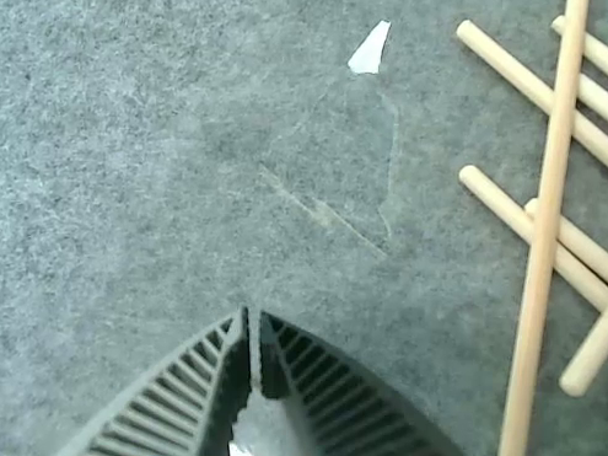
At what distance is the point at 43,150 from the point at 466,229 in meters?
0.117

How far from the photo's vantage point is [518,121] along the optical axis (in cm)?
14.6

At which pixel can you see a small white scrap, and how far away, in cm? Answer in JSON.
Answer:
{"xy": [371, 48], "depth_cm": 15.1}

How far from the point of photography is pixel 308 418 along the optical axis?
0.306 feet

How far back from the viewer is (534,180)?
5.65 inches

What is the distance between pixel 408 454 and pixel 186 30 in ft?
0.409

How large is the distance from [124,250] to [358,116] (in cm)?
7.2

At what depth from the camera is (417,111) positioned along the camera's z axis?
0.148 meters

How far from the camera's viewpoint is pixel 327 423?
0.092m

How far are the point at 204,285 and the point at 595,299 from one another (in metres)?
0.095

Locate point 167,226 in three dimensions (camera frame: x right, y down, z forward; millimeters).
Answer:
(-37, 0, 149)

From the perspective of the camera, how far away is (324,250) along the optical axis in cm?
14.6

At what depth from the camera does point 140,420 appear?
94 mm

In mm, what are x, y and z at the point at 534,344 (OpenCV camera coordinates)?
(53, 27, 132)

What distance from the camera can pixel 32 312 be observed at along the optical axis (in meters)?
0.149
